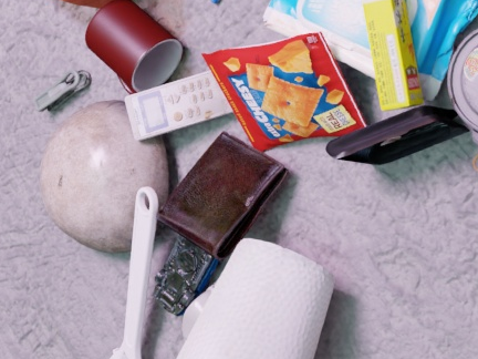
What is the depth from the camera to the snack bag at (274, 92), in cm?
102.4
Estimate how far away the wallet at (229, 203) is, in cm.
106.2
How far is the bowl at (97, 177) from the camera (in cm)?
114.6
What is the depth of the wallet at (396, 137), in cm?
96.0
